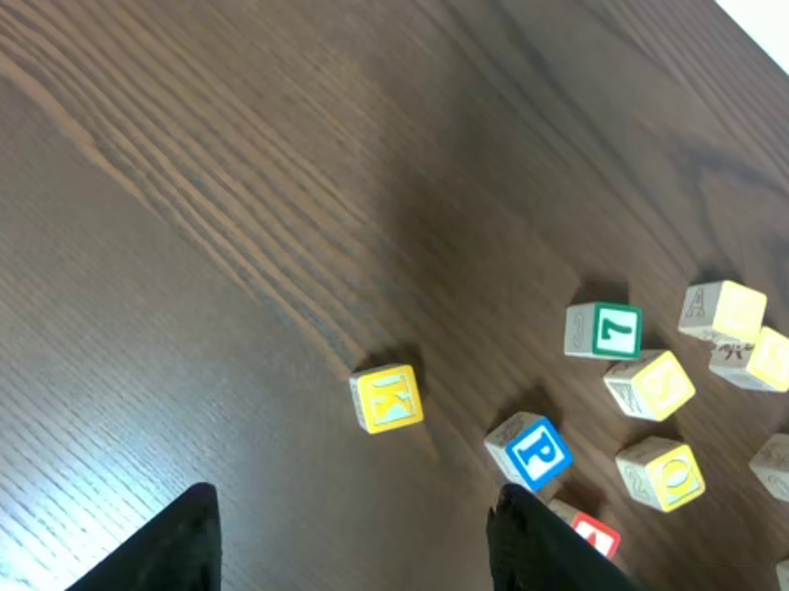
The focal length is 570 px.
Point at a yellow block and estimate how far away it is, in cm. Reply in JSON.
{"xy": [675, 479], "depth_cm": 31.7}
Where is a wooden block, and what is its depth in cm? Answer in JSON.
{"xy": [723, 306], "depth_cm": 32.8}
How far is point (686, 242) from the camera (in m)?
0.36
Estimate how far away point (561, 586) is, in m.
0.07
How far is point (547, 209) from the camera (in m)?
0.35
